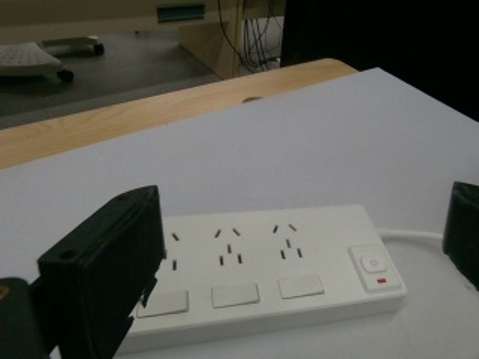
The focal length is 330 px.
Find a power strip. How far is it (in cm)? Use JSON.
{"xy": [273, 269], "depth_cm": 22.4}
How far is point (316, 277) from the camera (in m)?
0.224
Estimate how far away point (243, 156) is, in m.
0.347
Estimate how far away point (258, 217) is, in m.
0.255
